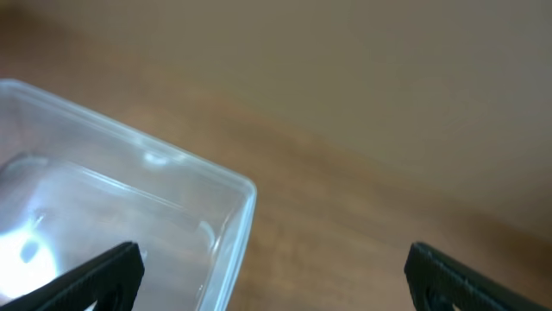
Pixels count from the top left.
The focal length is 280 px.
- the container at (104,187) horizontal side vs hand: Left
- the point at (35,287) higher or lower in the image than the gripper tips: Lower
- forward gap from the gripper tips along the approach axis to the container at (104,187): 24.5 centimetres
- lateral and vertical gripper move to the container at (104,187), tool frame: 23.1 centimetres to the left and 12.9 centimetres down
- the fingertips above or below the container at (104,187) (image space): Below
